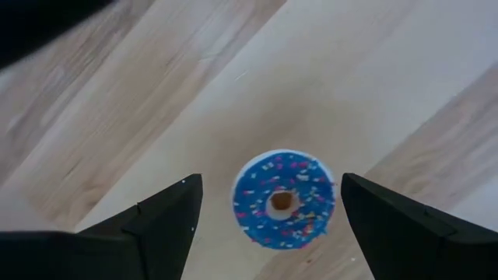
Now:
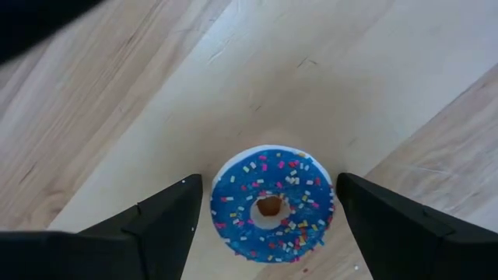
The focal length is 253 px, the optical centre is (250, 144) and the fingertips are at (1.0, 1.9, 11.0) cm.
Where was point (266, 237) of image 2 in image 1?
[279, 226]
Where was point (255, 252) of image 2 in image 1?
[269, 239]
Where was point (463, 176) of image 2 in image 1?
[442, 179]
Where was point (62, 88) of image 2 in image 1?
[109, 98]
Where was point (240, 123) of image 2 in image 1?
[258, 131]
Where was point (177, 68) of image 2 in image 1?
[207, 85]
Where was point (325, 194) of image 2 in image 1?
[328, 190]
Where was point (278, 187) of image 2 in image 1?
[291, 183]
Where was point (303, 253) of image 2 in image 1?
[310, 240]
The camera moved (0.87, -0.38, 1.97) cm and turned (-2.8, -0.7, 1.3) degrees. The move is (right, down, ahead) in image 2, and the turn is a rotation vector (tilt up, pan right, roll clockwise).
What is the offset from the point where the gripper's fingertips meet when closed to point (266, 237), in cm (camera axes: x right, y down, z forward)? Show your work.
Same point in image 1: (279, 226)
Lens distortion: small
With the camera's turn undone = (279, 226) rotated by (2.8, 0.7, -1.3) degrees = (283, 212)
Shift in y = 212 - 237 = -25 px
Pixels from centre = 212 - 144 = 68 px
Depth = (focal length · move down - pixels from centre · move ahead) / shift = (253 · (-0.38) - 68 · 1.97) / (-25) = (-96.14 - 133.96) / (-25) = -230.1 / (-25) = 9.2 cm
Right of the camera = (x - centre x) · depth / focal length = (266 - 250) · 9.2 / 253 = 0.6 cm
Down from the camera = (y - centre y) · depth / focal length = (237 - 144) · 9.2 / 253 = 3.4 cm
From the fingertips = (right, down, depth) - fingertips = (0.6, 3.4, 9.2) - (1.0, 1.9, 11.0) = (-0.4, 1.5, -1.8) cm
Between the fingers? yes
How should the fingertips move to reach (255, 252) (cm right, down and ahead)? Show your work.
Same point in image 1: (269, 239)
Lens distortion: small
With the camera's turn undone = (269, 239) rotated by (2.8, 0.7, -1.3) degrees = (274, 225)
Shift in y = 225 - 252 = -27 px
Pixels from centre = 225 - 144 = 81 px
Depth = (focal length · move down - pixels from centre · move ahead) / shift = (253 · (-0.38) - 81 · 1.97) / (-27) = (-96.14 - 159.57) / (-27) = -255.71 / (-27) = 9.5 cm
Right of the camera = (x - centre x) · depth / focal length = (255 - 250) · 9.5 / 253 = 0.2 cm
Down from the camera = (y - centre y) · depth / focal length = (252 - 144) · 9.5 / 253 = 4.1 cm
From the fingertips = (right, down, depth) - fingertips = (0.2, 4.1, 9.5) - (1.0, 1.9, 11.0) = (-0.8, 2.2, -1.5) cm
Between the fingers? maybe
